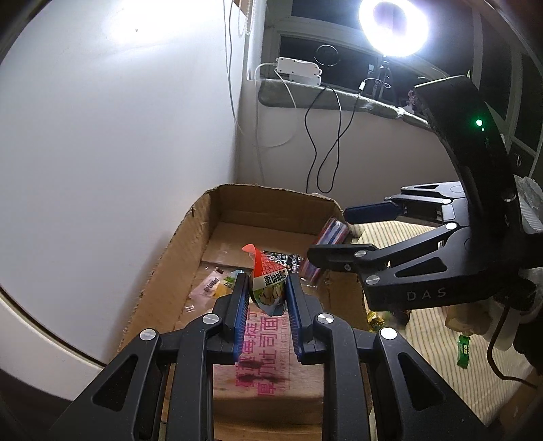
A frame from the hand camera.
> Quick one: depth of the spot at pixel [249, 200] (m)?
0.279 m.
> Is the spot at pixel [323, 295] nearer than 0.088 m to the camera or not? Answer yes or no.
No.
